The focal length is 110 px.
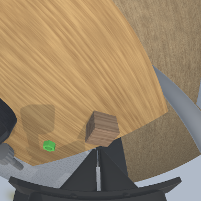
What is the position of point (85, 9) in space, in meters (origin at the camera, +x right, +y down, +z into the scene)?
(-0.010, -0.072, 0.070)

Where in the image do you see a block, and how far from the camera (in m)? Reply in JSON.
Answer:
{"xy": [101, 129], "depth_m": 0.111}

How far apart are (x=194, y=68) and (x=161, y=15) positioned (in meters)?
0.605

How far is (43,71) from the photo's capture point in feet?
0.321

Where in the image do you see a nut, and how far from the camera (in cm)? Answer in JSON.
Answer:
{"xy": [50, 144], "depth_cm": 15.9}

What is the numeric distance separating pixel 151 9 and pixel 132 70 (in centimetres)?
80.2

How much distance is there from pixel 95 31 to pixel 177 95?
19.27 inches

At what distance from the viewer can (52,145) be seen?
0.531 ft

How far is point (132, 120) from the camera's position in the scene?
14.7cm

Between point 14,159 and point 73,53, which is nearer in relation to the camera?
point 73,53

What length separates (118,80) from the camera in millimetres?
111

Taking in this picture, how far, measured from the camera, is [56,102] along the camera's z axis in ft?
0.396

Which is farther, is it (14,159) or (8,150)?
(14,159)

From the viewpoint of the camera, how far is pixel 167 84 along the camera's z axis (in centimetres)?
50.3

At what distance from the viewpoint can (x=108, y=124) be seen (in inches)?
4.75

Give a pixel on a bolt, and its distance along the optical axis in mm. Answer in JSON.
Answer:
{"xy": [7, 156], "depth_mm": 150}

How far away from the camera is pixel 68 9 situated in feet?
0.223

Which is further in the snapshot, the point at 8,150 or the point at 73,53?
the point at 8,150

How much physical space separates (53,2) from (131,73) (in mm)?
95

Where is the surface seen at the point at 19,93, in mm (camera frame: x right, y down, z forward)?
(-93, -8, 109)
